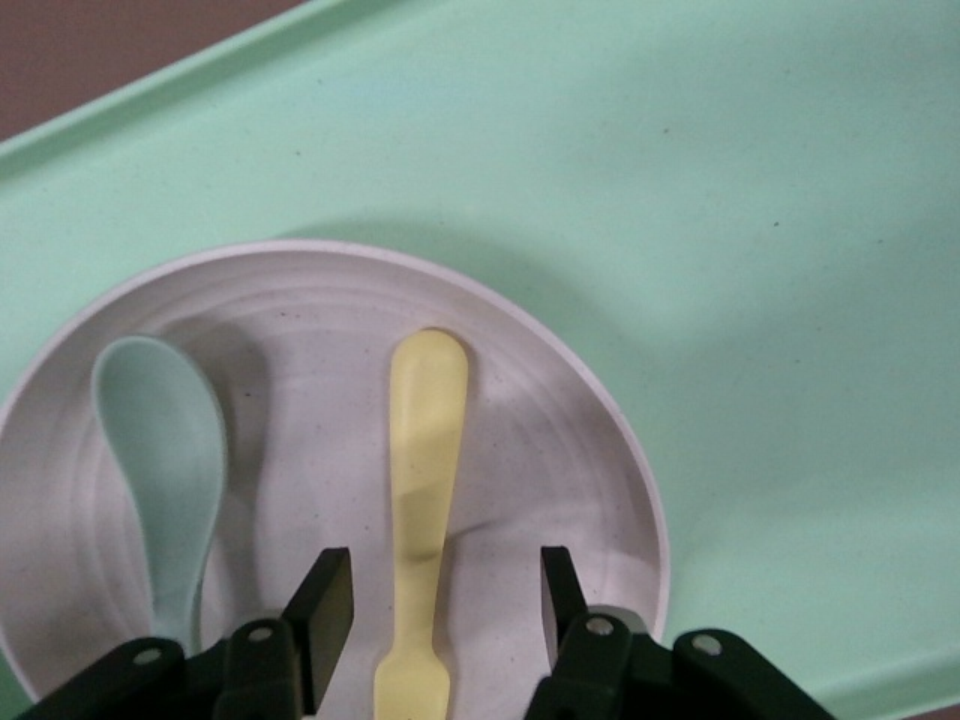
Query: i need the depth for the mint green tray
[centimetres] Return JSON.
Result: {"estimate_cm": 16.5}
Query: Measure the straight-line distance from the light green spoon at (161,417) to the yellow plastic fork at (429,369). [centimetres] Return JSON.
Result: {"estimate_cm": 8.1}
